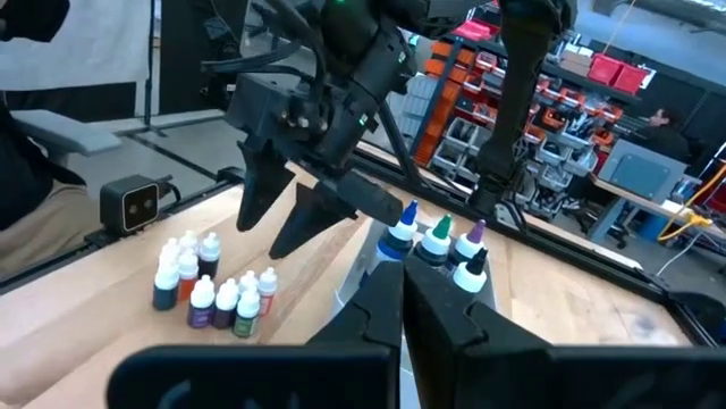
What's nearer the camera in this picture, point 96,64 or point 633,35?
That's point 96,64.
Say whether point 483,170 sits closer to the lens than point 264,197 does. Yes or no?
No
If you measured from the camera, how much farther would point 570,136 be than point 312,300 (cm)?
Around 164.8 cm deeper.
Depth estimate for point 138,203, please. Report lengths in cm.
I'd say 36.5 cm.
